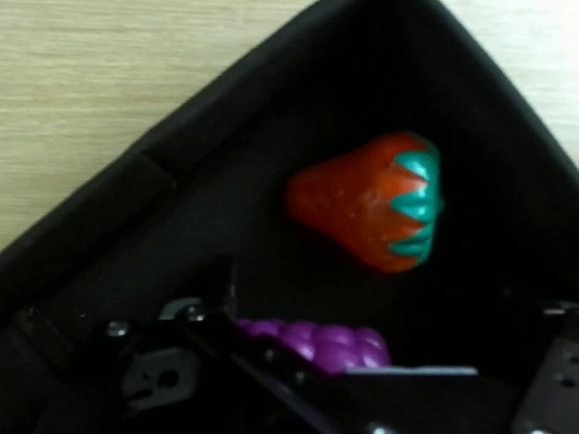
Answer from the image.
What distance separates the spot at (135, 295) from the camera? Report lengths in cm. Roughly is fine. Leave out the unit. 17
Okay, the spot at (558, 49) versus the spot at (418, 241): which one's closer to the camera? spot at (418, 241)
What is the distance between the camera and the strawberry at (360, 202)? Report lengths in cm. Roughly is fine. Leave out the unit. 14
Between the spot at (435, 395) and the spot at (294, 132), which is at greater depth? spot at (294, 132)
